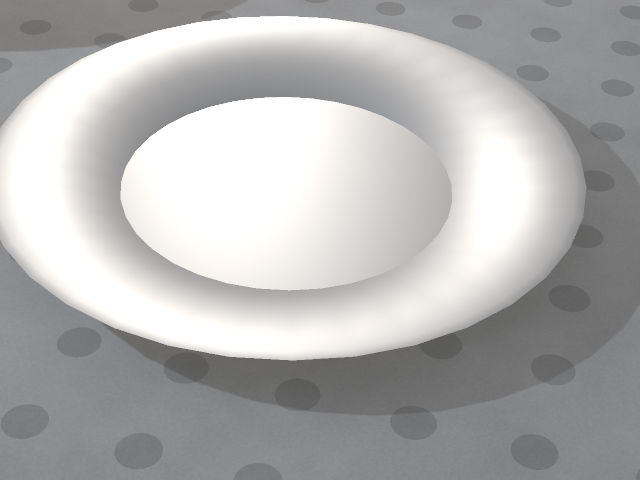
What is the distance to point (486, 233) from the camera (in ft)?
1.193

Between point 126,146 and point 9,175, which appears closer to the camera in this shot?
point 9,175

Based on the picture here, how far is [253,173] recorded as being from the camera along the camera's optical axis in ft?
1.296

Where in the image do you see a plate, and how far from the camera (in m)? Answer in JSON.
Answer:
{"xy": [287, 188], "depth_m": 0.389}

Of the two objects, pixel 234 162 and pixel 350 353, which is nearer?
pixel 350 353

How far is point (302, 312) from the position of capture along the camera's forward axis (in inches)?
13.10

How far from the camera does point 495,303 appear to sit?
332 mm

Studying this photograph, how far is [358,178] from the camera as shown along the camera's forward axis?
0.395 m

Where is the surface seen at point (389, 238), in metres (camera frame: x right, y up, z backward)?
(0.021, 0.000, -0.370)

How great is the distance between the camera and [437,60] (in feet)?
1.434

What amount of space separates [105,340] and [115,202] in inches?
2.25

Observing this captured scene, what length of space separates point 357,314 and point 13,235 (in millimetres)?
100

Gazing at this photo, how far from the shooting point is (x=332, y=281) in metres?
0.354

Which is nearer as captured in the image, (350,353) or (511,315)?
(350,353)

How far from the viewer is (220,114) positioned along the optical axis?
0.422m

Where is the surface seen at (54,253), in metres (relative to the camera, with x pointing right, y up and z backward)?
(-0.074, -0.004, -0.346)

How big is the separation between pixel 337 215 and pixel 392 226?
1.7 cm

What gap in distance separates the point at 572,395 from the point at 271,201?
11.3 cm
